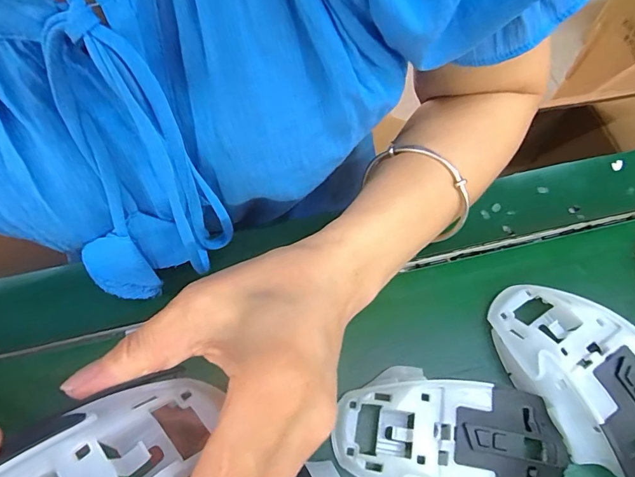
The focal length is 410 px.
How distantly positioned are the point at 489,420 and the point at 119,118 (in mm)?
217

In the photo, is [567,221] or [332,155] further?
[567,221]

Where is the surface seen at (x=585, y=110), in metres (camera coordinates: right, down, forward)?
(0.506, -0.240, 0.767)

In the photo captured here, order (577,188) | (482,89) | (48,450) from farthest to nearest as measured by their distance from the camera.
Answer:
(577,188) → (482,89) → (48,450)

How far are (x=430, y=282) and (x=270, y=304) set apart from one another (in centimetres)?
15.6

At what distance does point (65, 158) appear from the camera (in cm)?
18.2

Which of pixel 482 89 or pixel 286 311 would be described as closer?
pixel 286 311

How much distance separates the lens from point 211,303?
157mm

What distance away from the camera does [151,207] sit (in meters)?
0.217

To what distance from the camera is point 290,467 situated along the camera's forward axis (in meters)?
0.135

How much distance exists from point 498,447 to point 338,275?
112mm

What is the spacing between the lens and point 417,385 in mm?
204

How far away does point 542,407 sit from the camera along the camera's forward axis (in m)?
0.211

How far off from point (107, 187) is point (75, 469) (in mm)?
119

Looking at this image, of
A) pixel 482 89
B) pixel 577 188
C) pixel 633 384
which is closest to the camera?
pixel 633 384

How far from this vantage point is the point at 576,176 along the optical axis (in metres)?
0.296

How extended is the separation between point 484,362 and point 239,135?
18.9cm

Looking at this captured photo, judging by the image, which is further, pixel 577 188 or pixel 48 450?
pixel 577 188

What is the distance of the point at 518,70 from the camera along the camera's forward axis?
0.249 m

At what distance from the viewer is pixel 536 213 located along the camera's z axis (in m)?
0.280

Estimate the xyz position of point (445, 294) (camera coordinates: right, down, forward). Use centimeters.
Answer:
(8.5, 3.7, 26.9)

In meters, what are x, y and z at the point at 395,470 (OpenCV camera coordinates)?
(0.038, 0.111, 0.191)

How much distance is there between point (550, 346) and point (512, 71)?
6.40 inches
